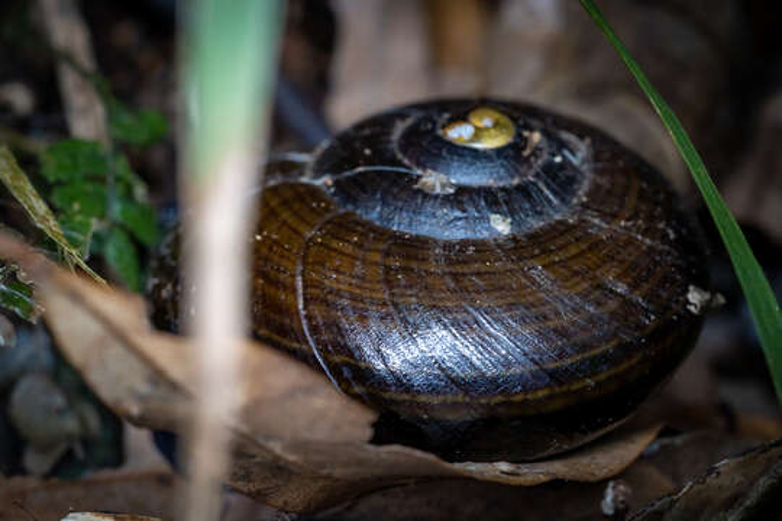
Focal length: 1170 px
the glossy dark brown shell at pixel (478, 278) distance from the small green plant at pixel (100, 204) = 0.05 m.
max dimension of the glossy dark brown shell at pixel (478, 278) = 0.06 m.
